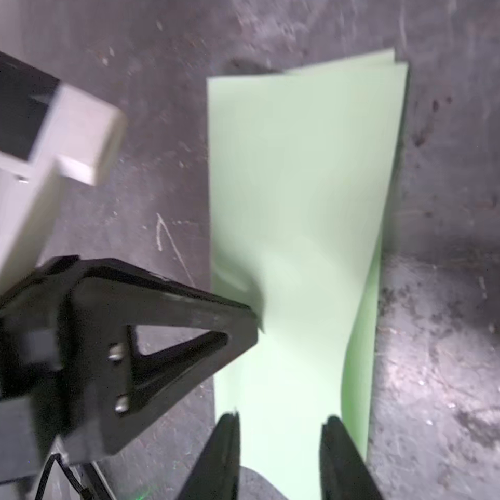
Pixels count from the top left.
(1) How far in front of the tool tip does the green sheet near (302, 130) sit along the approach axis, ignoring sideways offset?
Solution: 8.4 centimeters.
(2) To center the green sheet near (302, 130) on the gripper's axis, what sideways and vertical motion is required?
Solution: Right 1.1 centimeters, then up 5.7 centimeters.
